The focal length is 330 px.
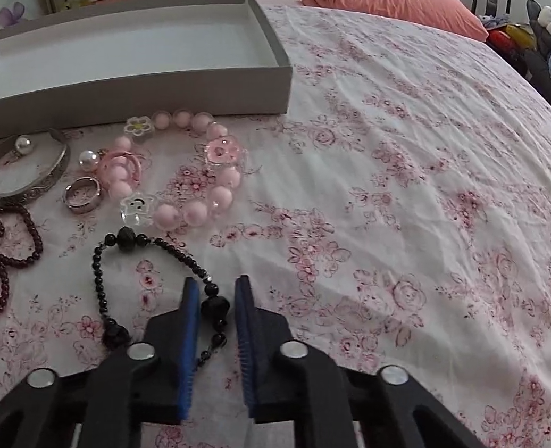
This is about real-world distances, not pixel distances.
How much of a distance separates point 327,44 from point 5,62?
36.2 centimetres

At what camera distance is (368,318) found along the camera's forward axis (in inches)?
5.09

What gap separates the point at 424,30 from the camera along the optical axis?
1.313 feet

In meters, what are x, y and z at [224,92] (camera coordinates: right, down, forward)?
(-0.029, -0.078, 0.182)

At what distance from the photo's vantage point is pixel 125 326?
0.11 metres

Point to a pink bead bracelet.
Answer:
[188, 174]

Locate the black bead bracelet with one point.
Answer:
[132, 275]

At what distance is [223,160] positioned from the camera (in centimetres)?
16.5

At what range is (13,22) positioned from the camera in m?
1.07

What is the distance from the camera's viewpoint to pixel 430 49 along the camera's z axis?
0.34 metres

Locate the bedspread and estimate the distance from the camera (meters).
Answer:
[403,206], 0.169 meters

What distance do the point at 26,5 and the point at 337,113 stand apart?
2.11m

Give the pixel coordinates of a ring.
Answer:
(82,195)

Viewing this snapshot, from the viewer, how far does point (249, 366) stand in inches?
3.08

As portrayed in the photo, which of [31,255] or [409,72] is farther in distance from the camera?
[409,72]

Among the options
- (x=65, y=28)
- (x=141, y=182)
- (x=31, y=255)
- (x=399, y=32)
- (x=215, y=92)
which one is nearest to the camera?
(x=31, y=255)

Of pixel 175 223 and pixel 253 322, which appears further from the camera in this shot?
pixel 175 223

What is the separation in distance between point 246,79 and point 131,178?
0.287 feet

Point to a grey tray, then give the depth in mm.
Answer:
(110,94), 166 mm

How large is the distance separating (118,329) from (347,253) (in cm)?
10.2

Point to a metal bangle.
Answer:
(25, 174)

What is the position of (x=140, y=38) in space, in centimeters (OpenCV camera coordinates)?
(-12.8, -18.6, 26.9)

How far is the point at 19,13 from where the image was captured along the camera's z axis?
3.673 ft
